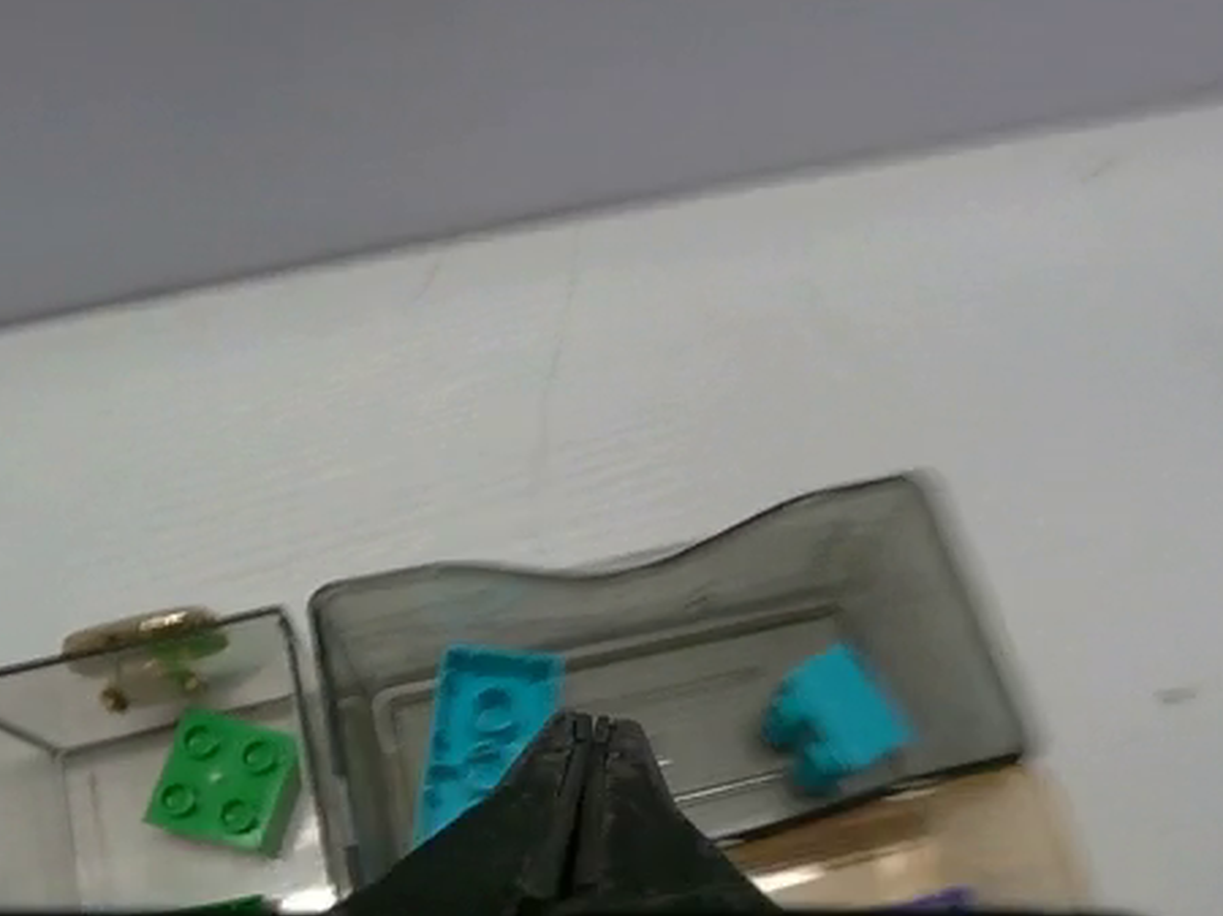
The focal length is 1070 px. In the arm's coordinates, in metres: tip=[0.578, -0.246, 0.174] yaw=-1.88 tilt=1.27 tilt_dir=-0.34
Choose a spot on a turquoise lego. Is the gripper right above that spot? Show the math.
Turquoise lego: pixel (835, 721)
Going straight down, the gripper lands at: (559, 894)
Error right in the image ≈ 0.071 m
Error up in the image ≈ 0.041 m
Image right, in the arm's axes = (cos(yaw), sin(yaw)) = (cos(-1.88), sin(-1.88)) = (-0.304, -0.953)
Image up, in the arm's axes = (-sin(yaw), cos(yaw)) = (0.953, -0.304)
Move = error right × image right + error up × image up = 0.071 × (-0.304, -0.953) + 0.041 × (0.953, -0.304) = (0.017, -0.080) m
Target = tip + move = (0.578, -0.246) + (0.017, -0.080) = (0.595, -0.326) m
Distance to move = √(0.017² + (-0.080)²) = 0.082 m
Lined up (within 0.02 m)? 0.082 ≥ 0.02, so no
